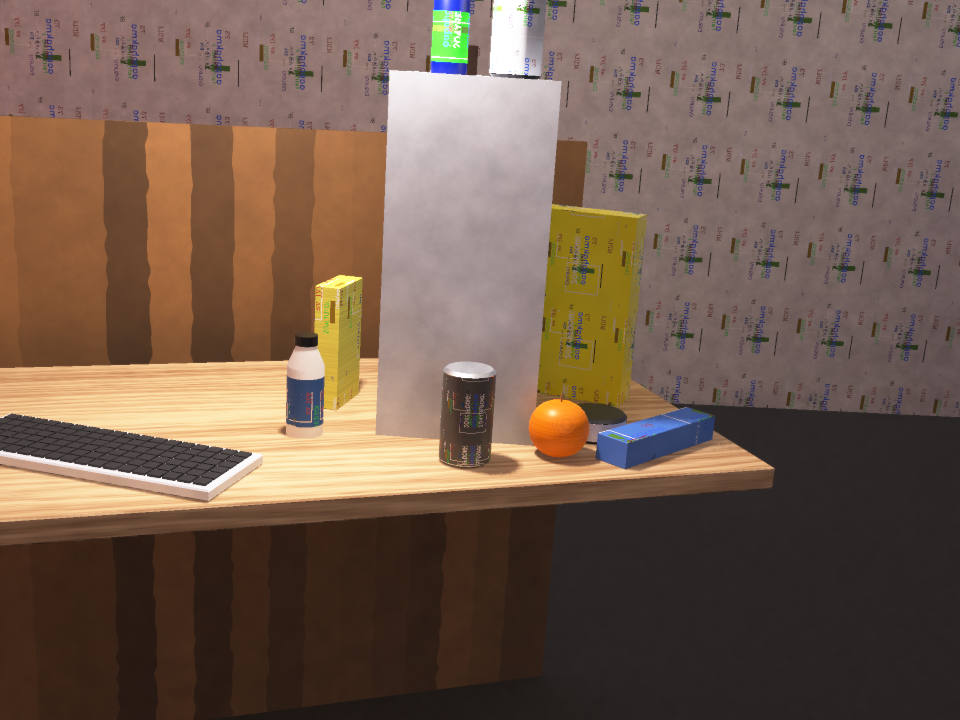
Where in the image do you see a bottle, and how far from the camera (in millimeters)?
(305, 388), 1391 millimeters

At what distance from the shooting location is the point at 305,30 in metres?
3.804

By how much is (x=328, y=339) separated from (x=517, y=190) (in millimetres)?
354

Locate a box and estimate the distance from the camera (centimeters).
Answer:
(654, 437), 140.2 centimeters

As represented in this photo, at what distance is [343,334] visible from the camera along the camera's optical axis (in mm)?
1521

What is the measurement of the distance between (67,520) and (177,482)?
0.123 meters

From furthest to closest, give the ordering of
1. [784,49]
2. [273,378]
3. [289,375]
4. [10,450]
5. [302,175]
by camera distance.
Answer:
[784,49] → [302,175] → [273,378] → [289,375] → [10,450]

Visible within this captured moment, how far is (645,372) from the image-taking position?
4.177 meters

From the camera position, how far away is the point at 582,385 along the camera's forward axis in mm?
1648

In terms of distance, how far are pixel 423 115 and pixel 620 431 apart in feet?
1.557

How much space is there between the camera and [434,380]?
4.652ft

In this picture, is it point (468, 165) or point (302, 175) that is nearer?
point (468, 165)

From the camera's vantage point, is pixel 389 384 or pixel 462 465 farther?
pixel 389 384

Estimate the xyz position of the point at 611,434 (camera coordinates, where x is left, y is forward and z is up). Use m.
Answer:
(-0.170, 1.390, -0.096)

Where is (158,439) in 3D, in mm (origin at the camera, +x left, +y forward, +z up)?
(394, 1322, -97)

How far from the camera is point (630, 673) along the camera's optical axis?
7.429 ft

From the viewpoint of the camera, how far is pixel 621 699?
216.7 cm

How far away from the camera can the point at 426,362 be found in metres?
1.412

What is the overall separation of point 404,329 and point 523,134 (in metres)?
0.292
